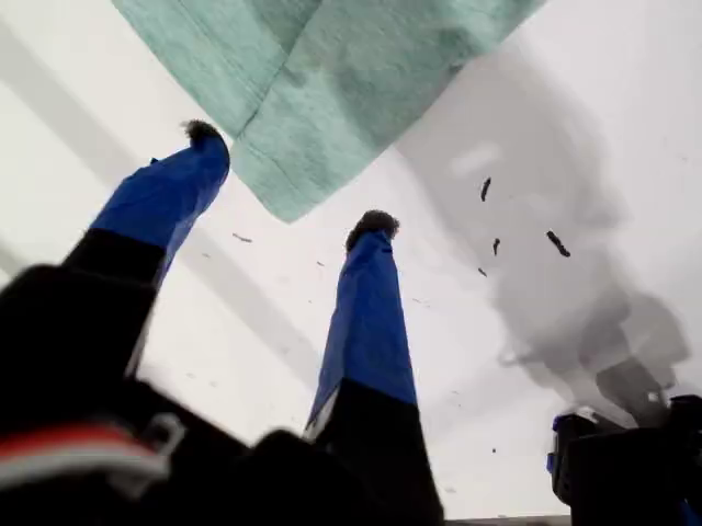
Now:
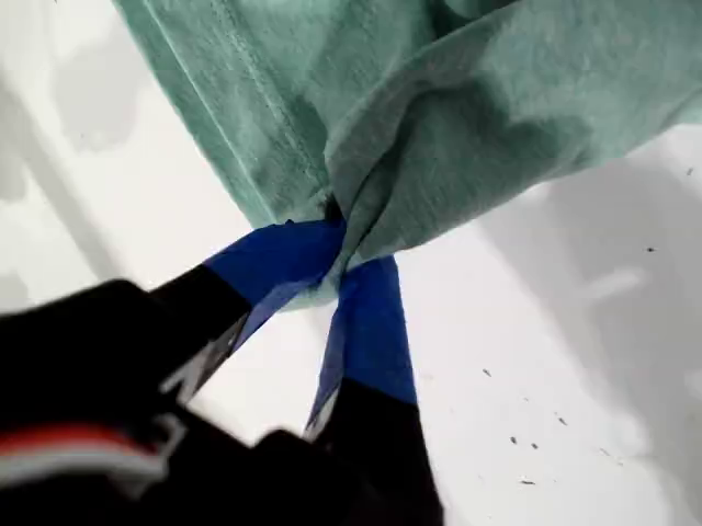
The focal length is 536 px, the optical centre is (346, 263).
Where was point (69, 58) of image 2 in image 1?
out of view
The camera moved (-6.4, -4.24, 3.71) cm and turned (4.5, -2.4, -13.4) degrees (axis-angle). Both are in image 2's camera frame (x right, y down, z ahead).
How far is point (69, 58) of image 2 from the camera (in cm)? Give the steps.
Same point in image 1: out of view, so can't triangulate
Depth: about 27.4 cm
